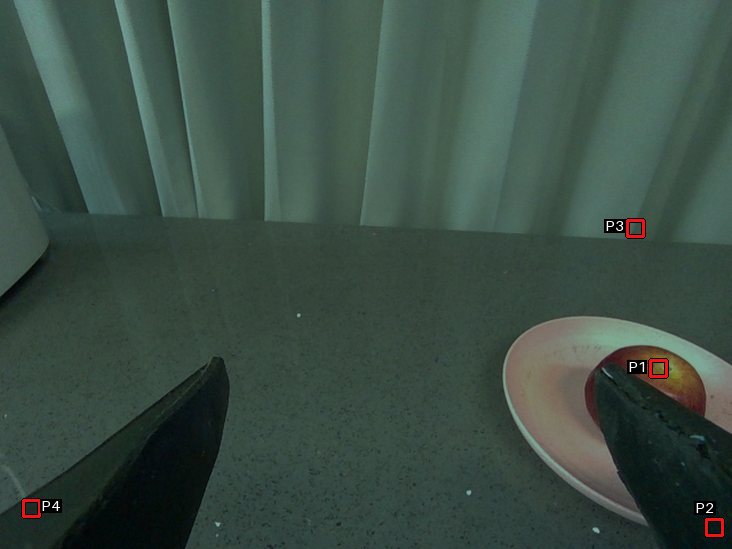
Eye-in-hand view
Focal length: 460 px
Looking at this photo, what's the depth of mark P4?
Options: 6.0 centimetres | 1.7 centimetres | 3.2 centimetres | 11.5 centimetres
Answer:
6.0 centimetres
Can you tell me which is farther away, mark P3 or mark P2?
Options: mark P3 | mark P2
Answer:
mark P3
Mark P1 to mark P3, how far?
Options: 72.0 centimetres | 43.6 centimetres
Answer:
43.6 centimetres
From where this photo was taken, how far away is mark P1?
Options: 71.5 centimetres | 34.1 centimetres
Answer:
34.1 centimetres
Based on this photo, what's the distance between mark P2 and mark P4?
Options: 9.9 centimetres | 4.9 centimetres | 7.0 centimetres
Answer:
9.9 centimetres
